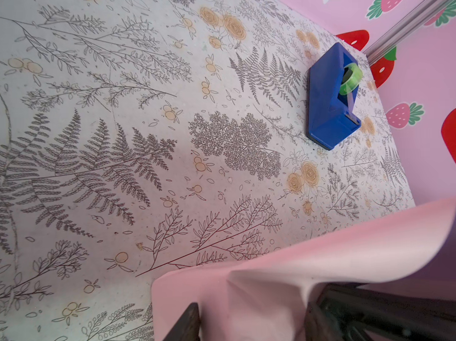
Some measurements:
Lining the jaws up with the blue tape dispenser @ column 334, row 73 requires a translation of 13.6 cm right and 10.0 cm up.
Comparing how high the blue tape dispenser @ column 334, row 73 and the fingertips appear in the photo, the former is higher.
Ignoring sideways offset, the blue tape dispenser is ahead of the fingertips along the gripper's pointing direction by 31.8 cm.
